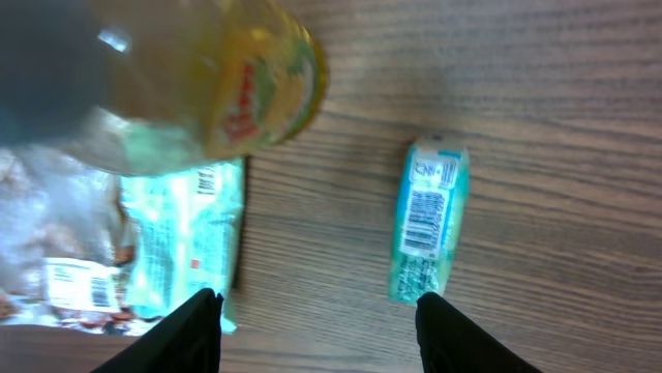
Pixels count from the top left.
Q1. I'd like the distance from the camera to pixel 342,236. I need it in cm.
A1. 21.0 cm

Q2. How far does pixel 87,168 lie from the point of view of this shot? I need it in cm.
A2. 20.7 cm

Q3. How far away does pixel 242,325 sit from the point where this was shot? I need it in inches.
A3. 9.6 in

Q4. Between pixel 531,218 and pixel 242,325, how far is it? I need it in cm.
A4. 20.3 cm

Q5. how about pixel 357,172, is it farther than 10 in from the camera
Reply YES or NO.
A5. NO

